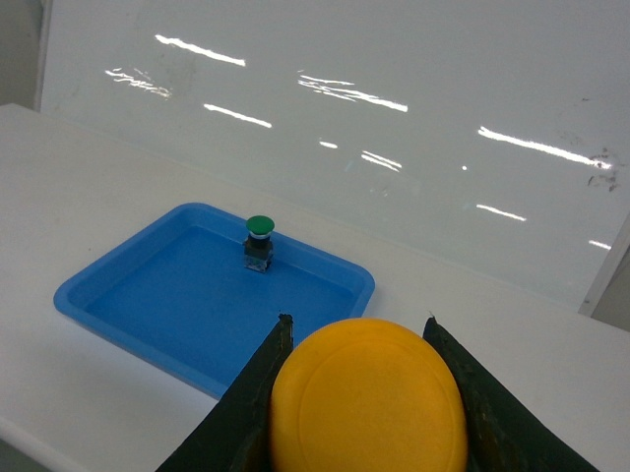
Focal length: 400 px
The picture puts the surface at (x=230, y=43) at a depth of 28 inches.
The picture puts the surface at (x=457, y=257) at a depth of 26 inches.
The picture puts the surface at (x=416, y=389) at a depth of 3 inches.
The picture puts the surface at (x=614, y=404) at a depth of 19 inches.
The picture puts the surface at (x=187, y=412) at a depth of 16 inches.
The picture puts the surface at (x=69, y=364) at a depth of 16 inches.
